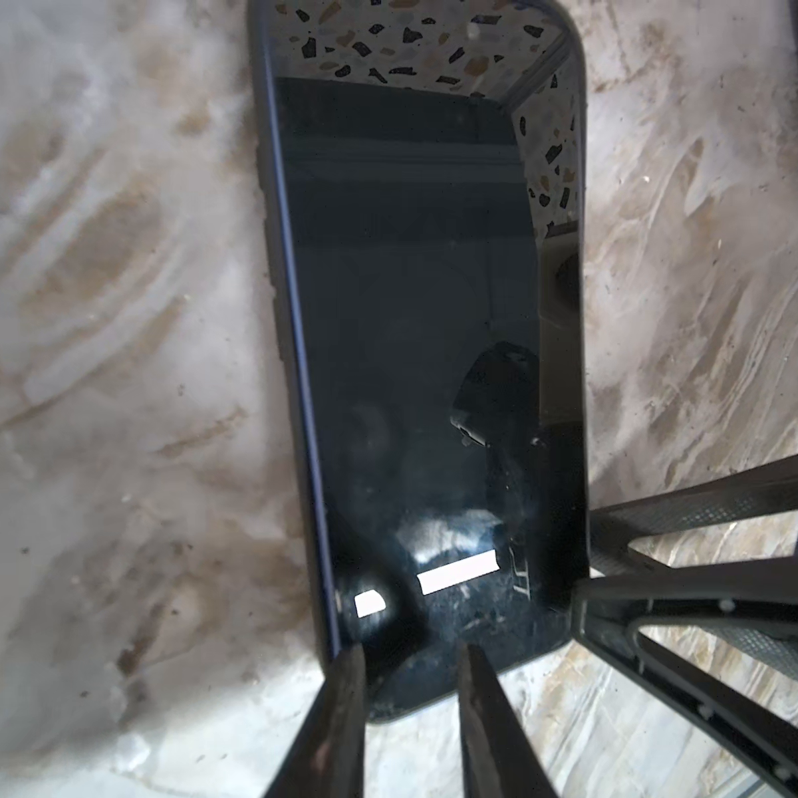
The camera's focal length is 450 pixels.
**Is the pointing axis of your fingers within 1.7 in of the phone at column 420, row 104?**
no

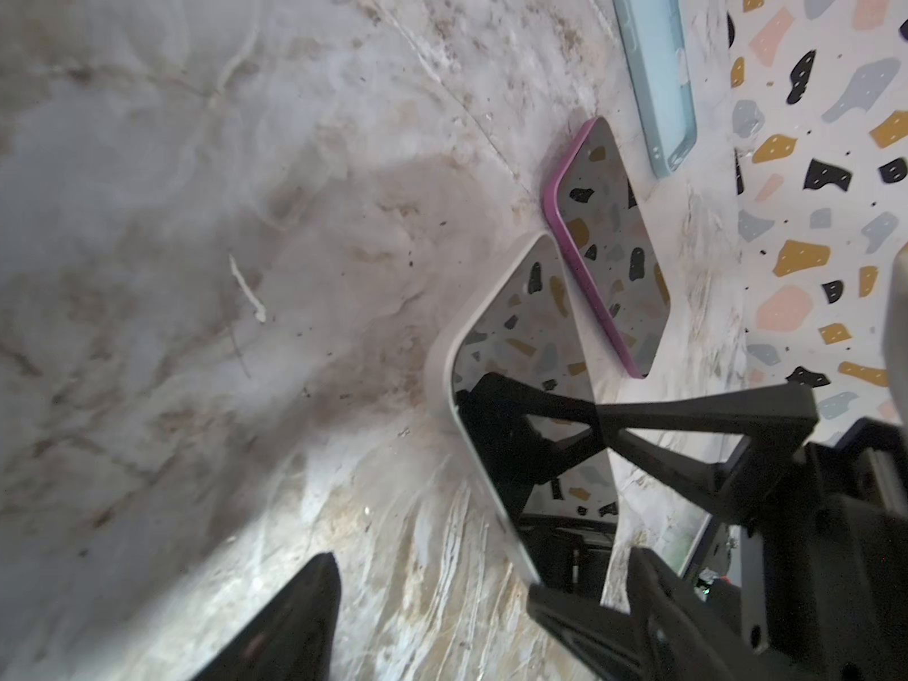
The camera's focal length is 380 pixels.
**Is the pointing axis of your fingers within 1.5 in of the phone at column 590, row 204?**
no

